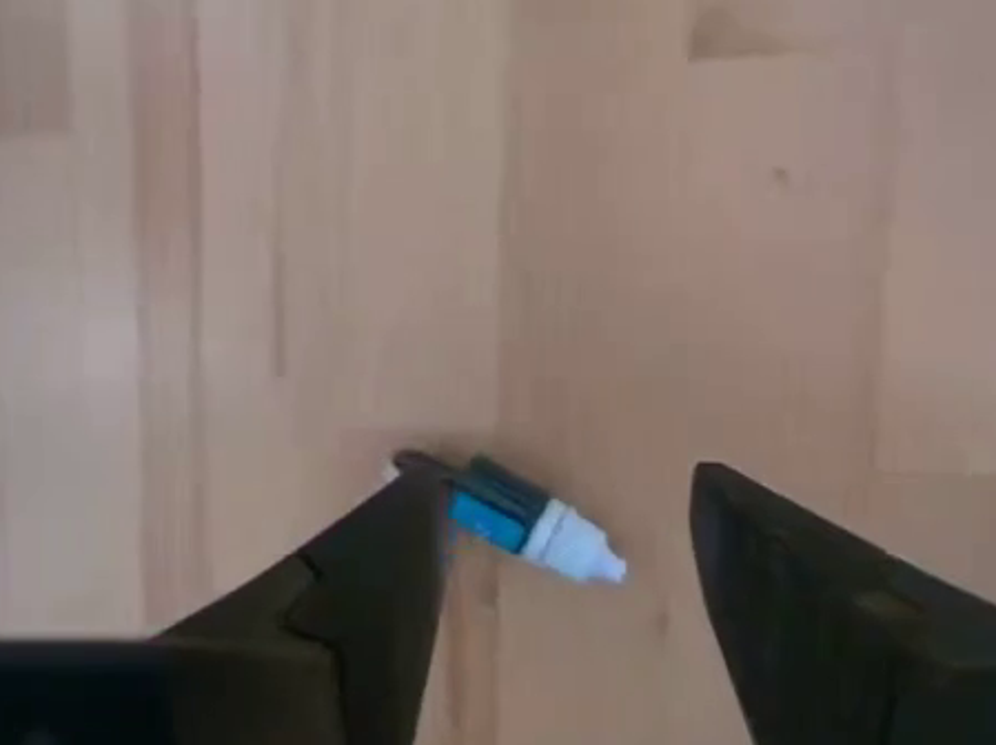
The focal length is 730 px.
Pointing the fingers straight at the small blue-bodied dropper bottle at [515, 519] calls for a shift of 0.9 cm left and 4.0 cm down.
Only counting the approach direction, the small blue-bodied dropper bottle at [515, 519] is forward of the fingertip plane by 6.2 cm.
